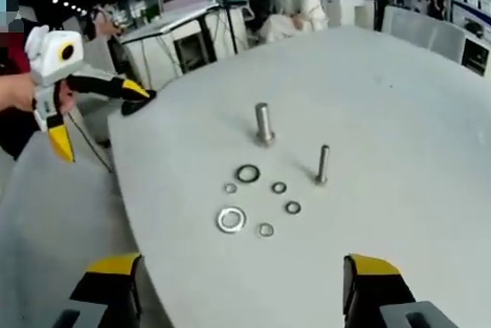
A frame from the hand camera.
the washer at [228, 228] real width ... 3.4 cm
